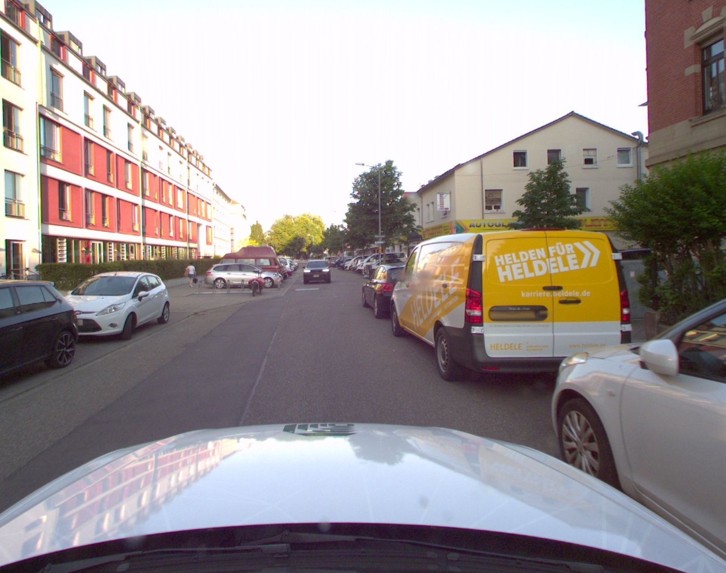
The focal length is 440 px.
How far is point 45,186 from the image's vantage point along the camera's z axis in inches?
911

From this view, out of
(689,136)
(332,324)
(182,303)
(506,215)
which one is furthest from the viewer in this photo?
(506,215)

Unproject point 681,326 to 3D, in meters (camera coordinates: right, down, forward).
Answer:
(1.61, 0.19, 2.46)

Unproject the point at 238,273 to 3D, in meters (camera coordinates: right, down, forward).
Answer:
(-7.26, -0.75, 24.44)

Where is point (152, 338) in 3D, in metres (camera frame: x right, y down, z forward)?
(-4.85, 1.19, 9.58)

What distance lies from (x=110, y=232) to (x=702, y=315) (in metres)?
36.2

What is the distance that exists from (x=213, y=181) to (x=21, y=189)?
149ft

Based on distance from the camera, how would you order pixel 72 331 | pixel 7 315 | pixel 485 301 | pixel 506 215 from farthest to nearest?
pixel 506 215, pixel 72 331, pixel 7 315, pixel 485 301

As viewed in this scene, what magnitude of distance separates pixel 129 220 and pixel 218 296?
70.1ft

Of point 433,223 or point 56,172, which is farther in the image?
point 433,223

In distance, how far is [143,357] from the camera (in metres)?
7.38

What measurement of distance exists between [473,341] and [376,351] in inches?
111

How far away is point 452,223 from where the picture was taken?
112ft

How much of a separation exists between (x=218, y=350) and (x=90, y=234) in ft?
88.4

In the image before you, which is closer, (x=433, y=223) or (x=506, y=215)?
(x=506, y=215)

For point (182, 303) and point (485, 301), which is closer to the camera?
point (485, 301)

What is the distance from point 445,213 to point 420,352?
3091 centimetres

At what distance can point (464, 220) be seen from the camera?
3339cm

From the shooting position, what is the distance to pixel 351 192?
36376mm

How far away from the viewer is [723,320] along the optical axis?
7.76 feet

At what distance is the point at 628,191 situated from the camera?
719cm

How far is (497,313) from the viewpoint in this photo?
4.94 metres

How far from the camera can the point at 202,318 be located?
1278 centimetres
